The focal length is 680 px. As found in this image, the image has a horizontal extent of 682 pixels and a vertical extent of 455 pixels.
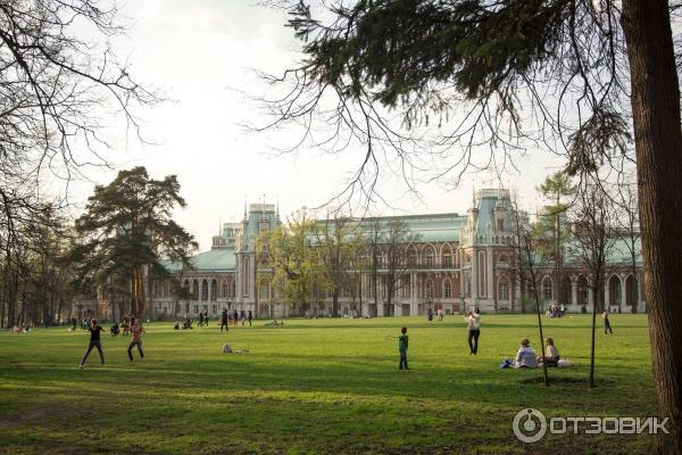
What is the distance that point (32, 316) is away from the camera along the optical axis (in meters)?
74.1

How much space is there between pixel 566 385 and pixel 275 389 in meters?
6.19

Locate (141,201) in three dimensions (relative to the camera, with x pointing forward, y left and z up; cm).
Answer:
(4816, 1403, 180)

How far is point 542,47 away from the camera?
906 centimetres

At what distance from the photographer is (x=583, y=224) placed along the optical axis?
16.6 m

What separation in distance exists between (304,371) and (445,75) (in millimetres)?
10952

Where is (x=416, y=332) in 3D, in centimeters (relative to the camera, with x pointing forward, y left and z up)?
(3628, -401, -557)

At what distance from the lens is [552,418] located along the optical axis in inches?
428

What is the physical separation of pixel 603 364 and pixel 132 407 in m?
12.2

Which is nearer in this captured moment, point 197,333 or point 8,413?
point 8,413

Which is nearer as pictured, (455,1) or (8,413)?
(455,1)

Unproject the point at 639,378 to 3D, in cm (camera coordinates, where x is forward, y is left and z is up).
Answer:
(1527, -665, -336)

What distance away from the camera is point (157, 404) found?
13.0 m

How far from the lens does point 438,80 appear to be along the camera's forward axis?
29.7 ft

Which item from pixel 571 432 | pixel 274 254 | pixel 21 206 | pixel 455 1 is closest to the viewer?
pixel 455 1

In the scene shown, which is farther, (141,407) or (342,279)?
(342,279)

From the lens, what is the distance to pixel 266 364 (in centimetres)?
2005

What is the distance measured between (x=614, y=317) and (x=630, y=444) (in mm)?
47723

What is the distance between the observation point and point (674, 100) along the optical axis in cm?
733

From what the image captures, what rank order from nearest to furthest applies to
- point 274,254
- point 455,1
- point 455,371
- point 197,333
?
point 455,1, point 455,371, point 197,333, point 274,254

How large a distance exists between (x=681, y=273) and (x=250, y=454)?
5.63 metres

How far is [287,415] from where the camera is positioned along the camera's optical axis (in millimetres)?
11445

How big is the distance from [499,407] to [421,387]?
9.30 ft
